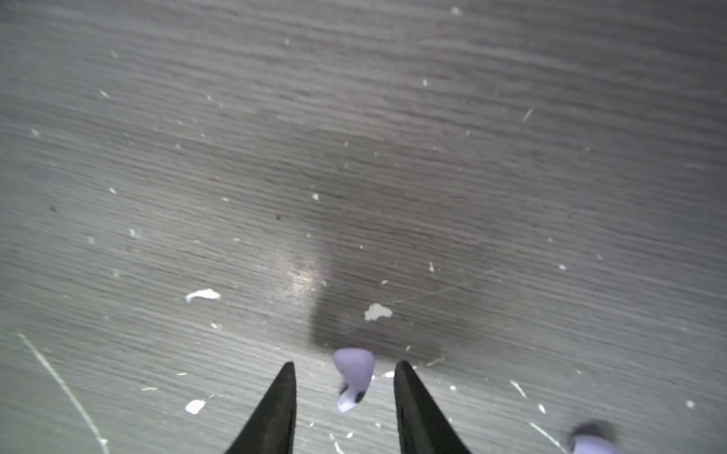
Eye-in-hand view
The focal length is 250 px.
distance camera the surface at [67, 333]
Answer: about 13 centimetres
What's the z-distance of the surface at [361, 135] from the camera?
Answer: about 9 centimetres
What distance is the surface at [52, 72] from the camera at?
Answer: about 9 centimetres
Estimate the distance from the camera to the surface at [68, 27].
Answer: about 9 centimetres
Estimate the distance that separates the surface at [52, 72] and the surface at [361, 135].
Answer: about 12 centimetres
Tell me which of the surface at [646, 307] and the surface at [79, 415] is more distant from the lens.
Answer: the surface at [79, 415]
